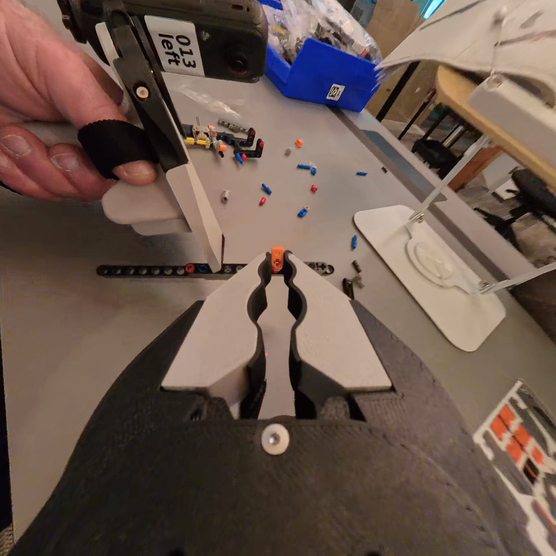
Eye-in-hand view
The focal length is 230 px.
**Camera-to-spot at pixel 231,305 range? (Unit: m)**
0.091 m

**Of the spot at pixel 428,202 and the spot at pixel 63,224, is the latter farther from the camera? True or false?**
False

**Could you check which is nearer to the camera, the spot at pixel 399,90 or the spot at pixel 217,214?**
The spot at pixel 217,214

**I want to know how far the spot at pixel 206,57 is from the camera. (Unit: m)**
0.169 m

**At what distance from the camera does the spot at pixel 1,213 appear? (Unit: m)**
0.174 m

**Tell me how far it is between the spot at pixel 231,305 and the spot at pixel 206,57. (Unit: m)**
0.190 m

